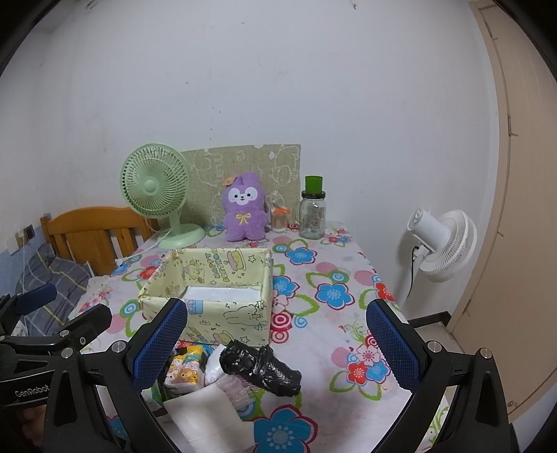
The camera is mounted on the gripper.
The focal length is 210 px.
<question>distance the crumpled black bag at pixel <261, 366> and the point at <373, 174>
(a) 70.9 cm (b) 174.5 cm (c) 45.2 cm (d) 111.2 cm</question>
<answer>a</answer>
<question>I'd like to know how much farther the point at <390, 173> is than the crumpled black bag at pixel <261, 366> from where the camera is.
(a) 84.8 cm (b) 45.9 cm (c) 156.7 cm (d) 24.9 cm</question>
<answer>b</answer>
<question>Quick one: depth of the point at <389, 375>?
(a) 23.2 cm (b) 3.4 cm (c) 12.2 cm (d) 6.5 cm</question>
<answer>a</answer>
